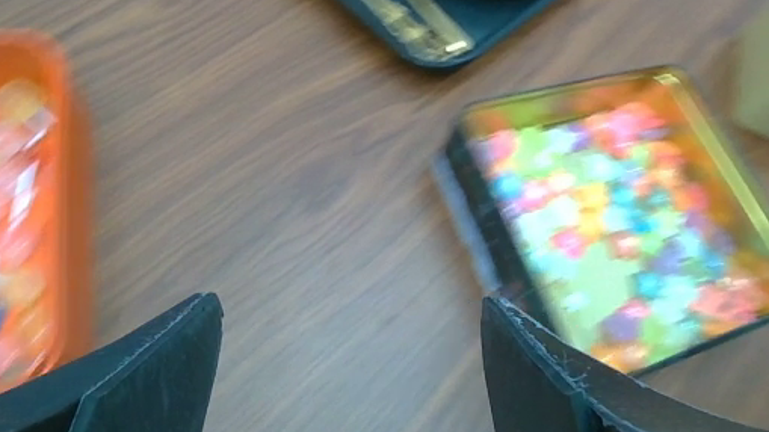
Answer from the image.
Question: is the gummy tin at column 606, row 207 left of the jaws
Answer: No.

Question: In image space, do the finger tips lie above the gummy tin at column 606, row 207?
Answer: No.

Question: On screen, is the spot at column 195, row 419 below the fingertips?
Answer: Yes.

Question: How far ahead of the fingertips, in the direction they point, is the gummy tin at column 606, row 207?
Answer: 176 mm.

